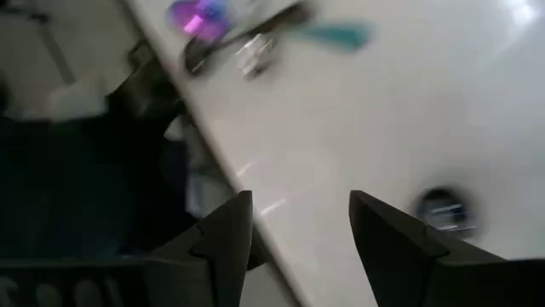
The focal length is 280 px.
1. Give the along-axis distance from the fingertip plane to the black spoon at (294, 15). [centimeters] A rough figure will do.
17 cm
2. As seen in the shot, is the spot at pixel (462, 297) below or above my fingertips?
below
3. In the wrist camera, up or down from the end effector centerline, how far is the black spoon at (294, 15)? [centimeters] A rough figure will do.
up 8 cm
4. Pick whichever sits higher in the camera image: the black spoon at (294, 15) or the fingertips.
the black spoon at (294, 15)
